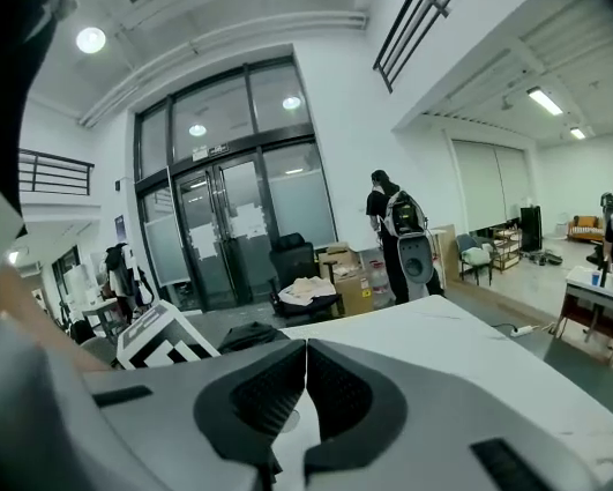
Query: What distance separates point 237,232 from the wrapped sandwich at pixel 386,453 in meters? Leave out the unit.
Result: not visible
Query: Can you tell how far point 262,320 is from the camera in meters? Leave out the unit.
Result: 2.28
